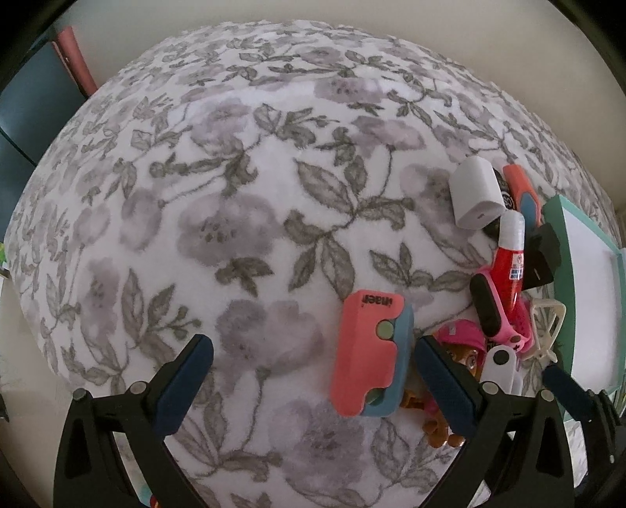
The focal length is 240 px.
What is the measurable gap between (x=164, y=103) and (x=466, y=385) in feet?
1.213

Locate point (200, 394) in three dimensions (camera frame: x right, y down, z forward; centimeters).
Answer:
(-7.0, 7.9, 12.5)

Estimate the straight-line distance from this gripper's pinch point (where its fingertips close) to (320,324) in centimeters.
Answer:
1.0

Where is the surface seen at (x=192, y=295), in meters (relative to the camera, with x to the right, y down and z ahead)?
(-0.078, 0.017, 0.142)

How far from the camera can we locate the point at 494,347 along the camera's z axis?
98 millimetres

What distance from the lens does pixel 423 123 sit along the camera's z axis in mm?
190

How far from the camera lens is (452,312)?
142 mm

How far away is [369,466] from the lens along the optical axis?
0.112 metres

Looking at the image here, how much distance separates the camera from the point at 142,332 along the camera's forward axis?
134 mm

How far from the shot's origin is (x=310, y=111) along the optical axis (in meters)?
0.187

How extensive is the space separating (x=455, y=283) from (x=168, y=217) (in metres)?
0.217

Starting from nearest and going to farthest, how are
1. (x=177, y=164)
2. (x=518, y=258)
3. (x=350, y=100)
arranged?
(x=518, y=258), (x=177, y=164), (x=350, y=100)

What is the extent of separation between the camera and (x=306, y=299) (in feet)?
0.469

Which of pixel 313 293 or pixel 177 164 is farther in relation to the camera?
pixel 177 164

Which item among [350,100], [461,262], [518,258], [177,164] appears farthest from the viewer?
[350,100]

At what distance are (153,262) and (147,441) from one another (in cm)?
13.9

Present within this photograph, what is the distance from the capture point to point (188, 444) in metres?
0.114

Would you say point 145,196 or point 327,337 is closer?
point 327,337

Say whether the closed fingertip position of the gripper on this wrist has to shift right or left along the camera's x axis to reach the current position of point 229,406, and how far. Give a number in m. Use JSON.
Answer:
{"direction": "left", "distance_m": 0.050}

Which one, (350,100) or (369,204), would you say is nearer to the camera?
(369,204)

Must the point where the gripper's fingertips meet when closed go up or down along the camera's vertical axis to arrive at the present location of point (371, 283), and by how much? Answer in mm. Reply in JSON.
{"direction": "up", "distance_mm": 25}

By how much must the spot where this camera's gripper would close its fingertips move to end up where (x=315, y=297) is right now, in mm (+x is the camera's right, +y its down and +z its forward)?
(2, -17, 13)

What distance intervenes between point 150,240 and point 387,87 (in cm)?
27.5

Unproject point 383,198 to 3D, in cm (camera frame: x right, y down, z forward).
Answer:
(5.2, -5.1, 16.3)

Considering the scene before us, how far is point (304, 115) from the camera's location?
0.608ft

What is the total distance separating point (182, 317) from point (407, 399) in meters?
0.148

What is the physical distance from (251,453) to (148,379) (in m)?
0.086
